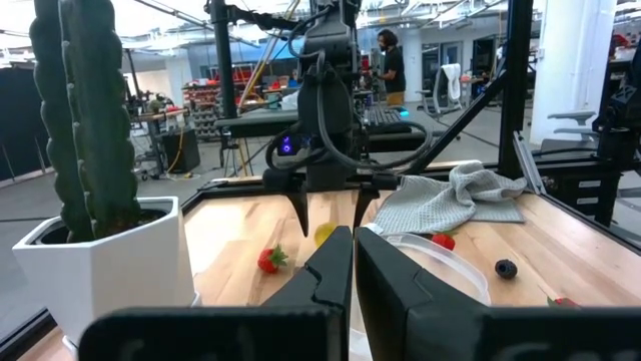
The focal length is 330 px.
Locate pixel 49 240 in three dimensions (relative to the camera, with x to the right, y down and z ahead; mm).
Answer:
(-269, 57, 315)

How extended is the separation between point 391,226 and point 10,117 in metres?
6.115

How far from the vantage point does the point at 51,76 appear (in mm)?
269

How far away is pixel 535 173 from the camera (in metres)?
0.654

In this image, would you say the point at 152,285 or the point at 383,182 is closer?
the point at 152,285

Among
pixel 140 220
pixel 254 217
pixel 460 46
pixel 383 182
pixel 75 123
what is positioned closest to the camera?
pixel 75 123

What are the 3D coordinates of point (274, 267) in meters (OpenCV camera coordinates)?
(-0.070, 0.122, 0.466)

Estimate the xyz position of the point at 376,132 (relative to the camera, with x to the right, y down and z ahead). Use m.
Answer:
(0.172, -0.162, 1.069)

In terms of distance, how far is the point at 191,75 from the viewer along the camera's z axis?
4.868 meters

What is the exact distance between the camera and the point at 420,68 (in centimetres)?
462.9

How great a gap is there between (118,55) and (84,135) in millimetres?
77

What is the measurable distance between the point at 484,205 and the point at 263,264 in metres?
0.415

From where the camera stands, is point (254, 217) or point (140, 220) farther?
point (254, 217)

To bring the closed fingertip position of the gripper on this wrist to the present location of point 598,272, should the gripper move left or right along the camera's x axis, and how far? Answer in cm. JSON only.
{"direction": "right", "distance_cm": 32.5}

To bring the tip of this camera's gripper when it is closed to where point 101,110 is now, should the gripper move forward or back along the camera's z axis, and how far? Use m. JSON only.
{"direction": "forward", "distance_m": 0.173}

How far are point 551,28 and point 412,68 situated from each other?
1.819 meters

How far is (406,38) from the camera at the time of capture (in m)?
4.568

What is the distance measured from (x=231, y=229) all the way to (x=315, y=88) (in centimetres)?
36.1

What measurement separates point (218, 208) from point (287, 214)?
0.181 metres

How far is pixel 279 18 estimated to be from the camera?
50.07 inches

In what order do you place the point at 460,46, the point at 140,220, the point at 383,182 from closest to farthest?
the point at 140,220 → the point at 383,182 → the point at 460,46

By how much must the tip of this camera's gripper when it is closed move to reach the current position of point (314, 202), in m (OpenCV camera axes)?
(-0.029, 0.025, 0.606)

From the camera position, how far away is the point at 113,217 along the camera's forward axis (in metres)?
0.310

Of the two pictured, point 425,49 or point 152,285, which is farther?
point 425,49

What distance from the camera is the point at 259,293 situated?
0.420 metres

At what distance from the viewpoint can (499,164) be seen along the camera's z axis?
0.736m

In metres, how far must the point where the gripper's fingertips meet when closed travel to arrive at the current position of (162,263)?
0.278
